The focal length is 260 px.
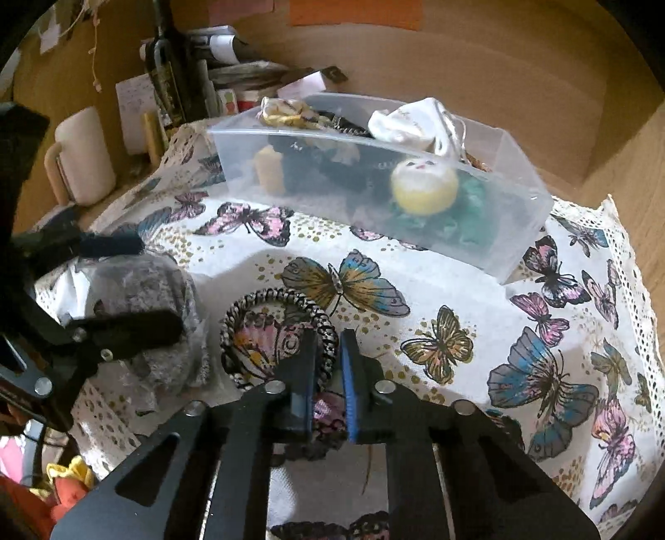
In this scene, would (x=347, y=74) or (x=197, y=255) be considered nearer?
(x=197, y=255)

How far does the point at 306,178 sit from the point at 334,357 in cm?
12.5

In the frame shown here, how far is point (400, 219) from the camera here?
0.171 metres

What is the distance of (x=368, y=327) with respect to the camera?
0.135m

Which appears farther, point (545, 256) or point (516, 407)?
point (545, 256)

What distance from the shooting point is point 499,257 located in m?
0.148

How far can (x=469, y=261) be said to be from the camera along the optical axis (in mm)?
167

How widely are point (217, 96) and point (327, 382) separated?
0.387m

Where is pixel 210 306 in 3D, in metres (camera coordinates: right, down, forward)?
(-0.069, 0.018, 0.142)

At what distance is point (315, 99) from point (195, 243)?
0.227 meters

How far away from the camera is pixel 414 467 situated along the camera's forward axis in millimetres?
45

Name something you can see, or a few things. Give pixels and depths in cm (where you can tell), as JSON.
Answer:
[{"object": "black-and-white spiral hair tie", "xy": [278, 337]}, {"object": "clear plastic box", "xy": [374, 195]}, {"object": "white cloth", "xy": [411, 121], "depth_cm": 17.9}, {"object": "white mug", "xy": [83, 158]}, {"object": "yellow ball toy", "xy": [423, 187], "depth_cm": 14.3}]

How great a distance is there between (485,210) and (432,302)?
67 mm

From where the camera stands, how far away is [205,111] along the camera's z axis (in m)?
0.286

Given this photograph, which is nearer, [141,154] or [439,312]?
[439,312]

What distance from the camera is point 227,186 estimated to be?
0.716 feet

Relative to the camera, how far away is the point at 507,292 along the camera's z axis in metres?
0.152

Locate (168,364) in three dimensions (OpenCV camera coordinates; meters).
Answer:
(-0.070, 0.040, 0.094)
